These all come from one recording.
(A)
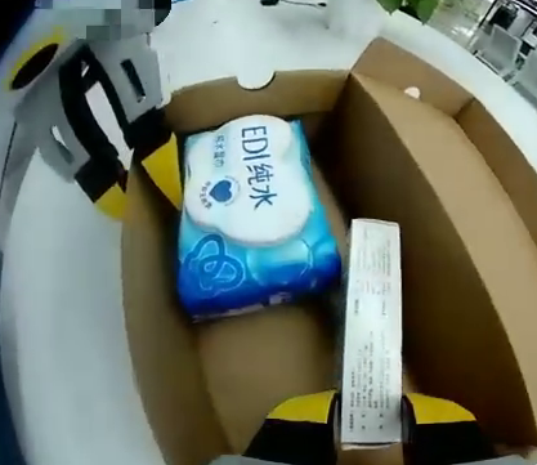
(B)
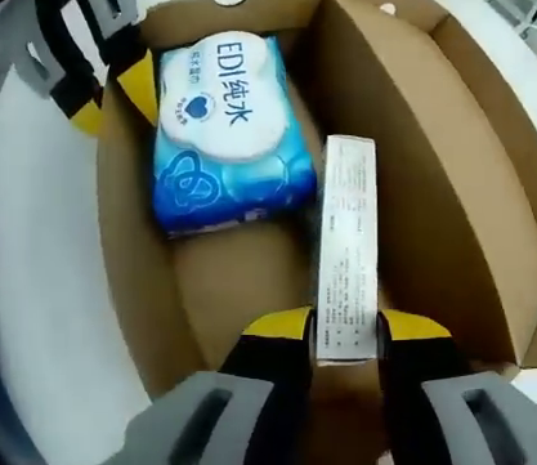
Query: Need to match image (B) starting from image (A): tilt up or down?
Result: down
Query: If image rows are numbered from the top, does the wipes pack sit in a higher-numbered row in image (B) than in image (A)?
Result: no
